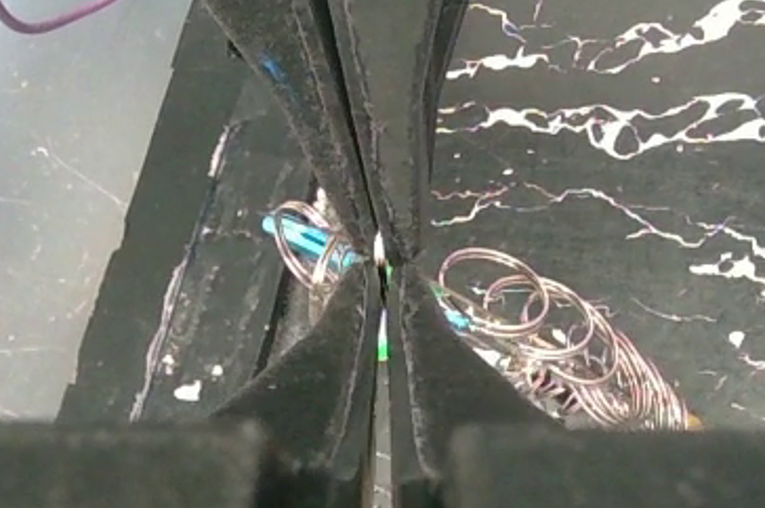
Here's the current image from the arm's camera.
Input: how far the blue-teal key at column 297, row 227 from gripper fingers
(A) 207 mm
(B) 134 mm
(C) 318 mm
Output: C
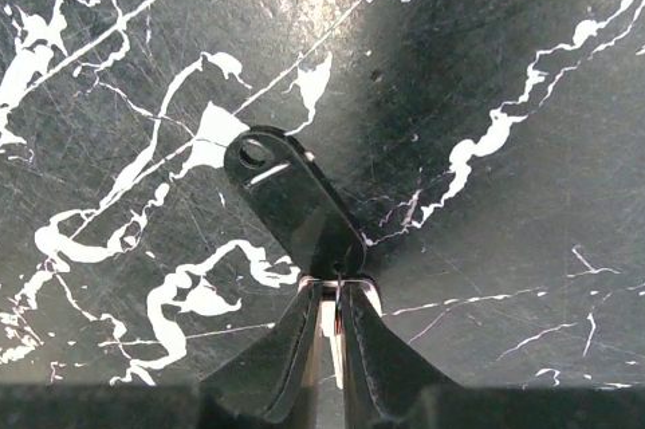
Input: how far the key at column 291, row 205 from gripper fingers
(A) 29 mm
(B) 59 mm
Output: A
